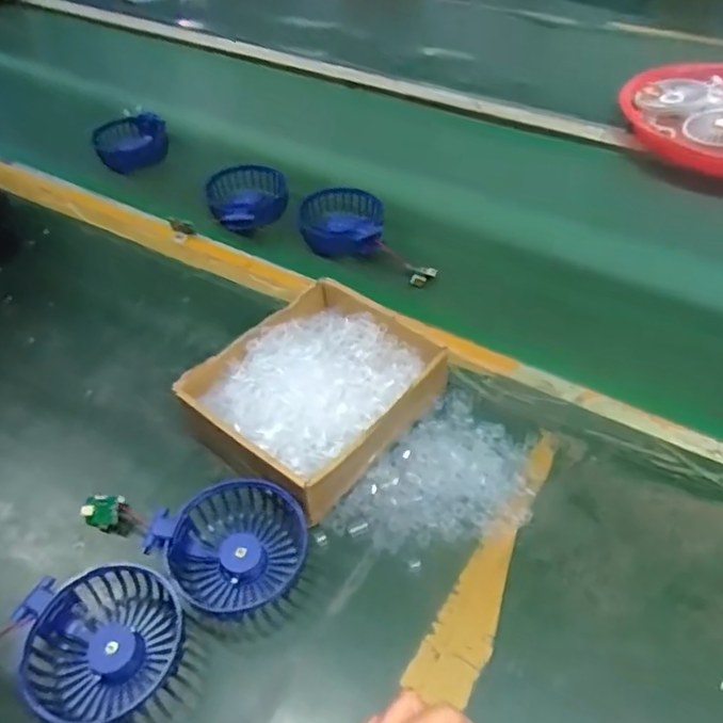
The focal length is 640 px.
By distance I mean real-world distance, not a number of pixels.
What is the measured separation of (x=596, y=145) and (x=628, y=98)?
0.242 feet

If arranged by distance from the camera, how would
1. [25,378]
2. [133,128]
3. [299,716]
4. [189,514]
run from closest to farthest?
1. [299,716]
2. [189,514]
3. [25,378]
4. [133,128]

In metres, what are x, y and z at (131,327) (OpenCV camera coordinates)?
(-0.205, -0.030, 0.569)

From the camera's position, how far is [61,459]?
48.6 cm

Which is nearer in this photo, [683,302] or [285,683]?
[285,683]

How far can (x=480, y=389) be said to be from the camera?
0.521 meters

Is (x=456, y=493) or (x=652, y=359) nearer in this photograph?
(x=456, y=493)

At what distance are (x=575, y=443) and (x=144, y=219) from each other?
0.488 m

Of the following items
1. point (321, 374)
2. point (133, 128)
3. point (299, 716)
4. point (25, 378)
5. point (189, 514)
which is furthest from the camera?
point (133, 128)

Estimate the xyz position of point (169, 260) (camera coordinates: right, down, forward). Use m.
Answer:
(-0.198, -0.104, 0.657)

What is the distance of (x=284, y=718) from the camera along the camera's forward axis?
380mm

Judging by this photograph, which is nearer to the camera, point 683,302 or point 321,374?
point 321,374

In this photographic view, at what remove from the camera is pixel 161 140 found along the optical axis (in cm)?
80.3

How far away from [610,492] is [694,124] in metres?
0.547

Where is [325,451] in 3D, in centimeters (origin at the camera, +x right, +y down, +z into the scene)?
(-2.4, 6.1, 43.6)

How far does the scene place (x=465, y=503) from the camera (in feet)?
1.469

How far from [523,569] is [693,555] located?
0.110 metres

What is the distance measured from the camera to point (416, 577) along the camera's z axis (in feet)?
1.380

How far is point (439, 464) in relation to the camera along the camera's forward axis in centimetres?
46.4

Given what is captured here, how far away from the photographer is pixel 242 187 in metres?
0.702

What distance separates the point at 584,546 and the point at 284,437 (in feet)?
0.701

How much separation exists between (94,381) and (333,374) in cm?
21.5

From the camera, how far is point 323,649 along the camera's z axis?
0.398m
